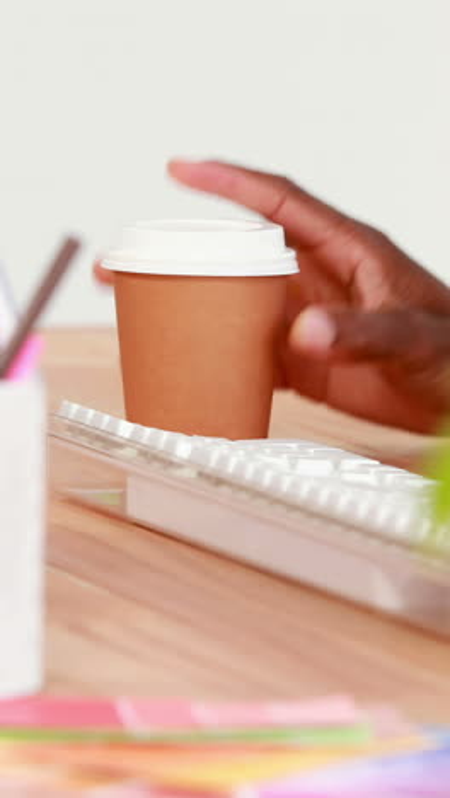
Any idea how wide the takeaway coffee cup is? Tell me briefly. Roughly 0.079 m.
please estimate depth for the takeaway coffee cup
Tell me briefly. Looks like 1.093 m.
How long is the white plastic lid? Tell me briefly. close to 0.088 m
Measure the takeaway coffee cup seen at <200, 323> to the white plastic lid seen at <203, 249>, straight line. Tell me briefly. Estimated: 0.035 m.
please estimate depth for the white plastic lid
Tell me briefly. I'd say 1.087 m.
